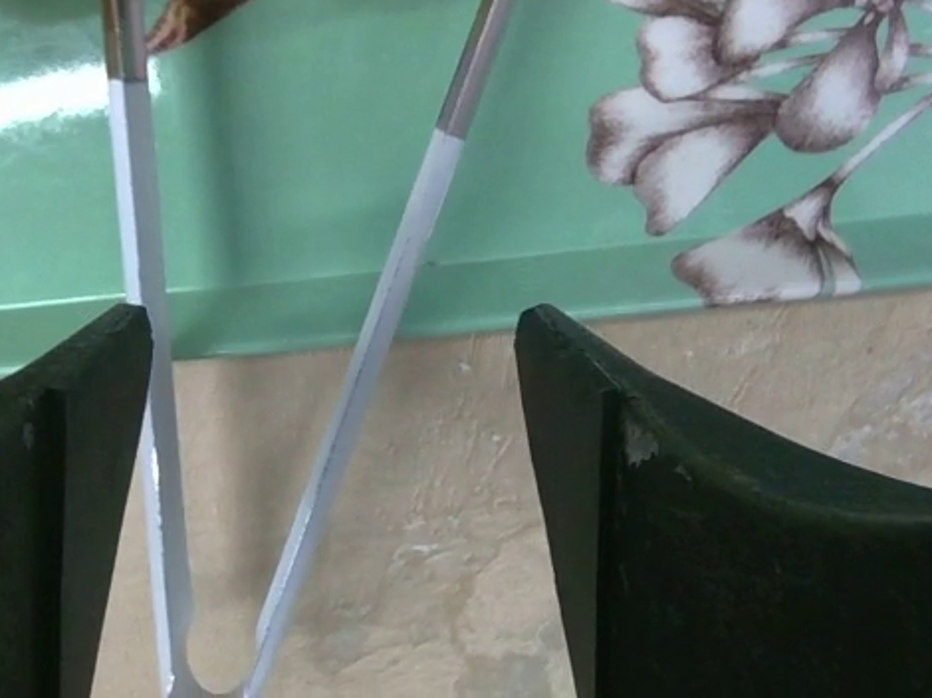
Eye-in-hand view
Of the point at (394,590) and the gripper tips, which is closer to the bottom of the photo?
The point at (394,590).
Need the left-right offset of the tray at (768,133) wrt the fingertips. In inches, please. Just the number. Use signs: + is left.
-3.7
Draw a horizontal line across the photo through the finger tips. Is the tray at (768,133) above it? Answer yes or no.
Yes.
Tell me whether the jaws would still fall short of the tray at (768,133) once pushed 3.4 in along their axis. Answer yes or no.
No.
